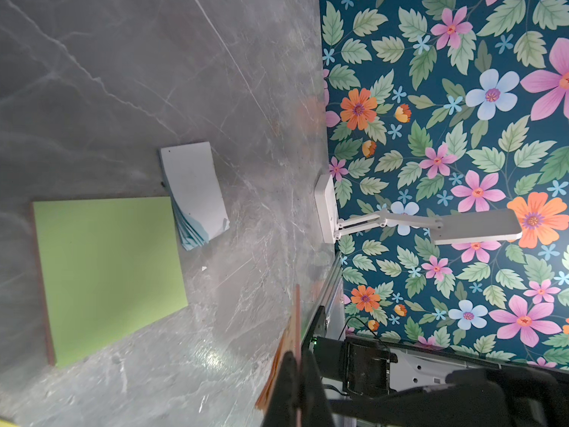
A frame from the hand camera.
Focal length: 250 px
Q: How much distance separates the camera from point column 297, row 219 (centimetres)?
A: 42.5
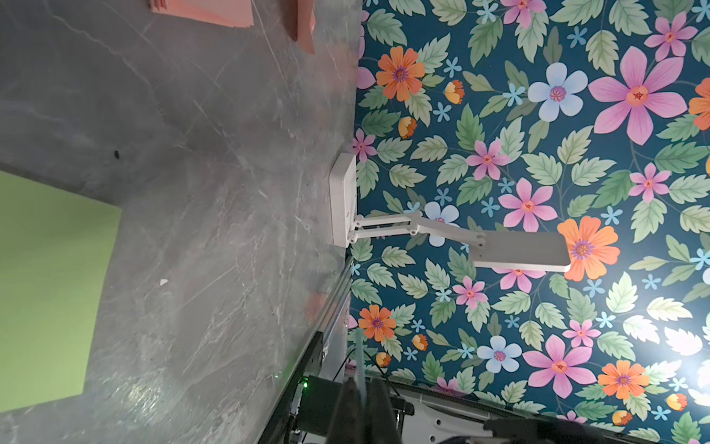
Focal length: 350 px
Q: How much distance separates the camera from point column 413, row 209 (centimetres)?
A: 71.2
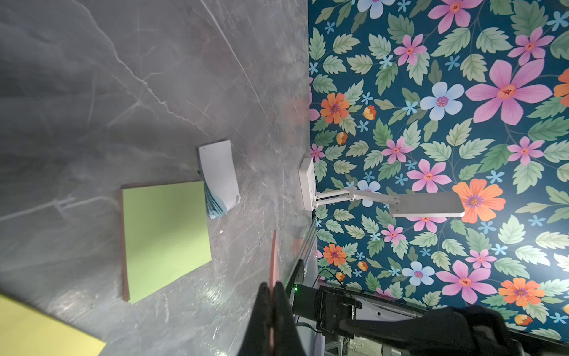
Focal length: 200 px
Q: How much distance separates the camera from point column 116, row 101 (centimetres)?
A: 13.0
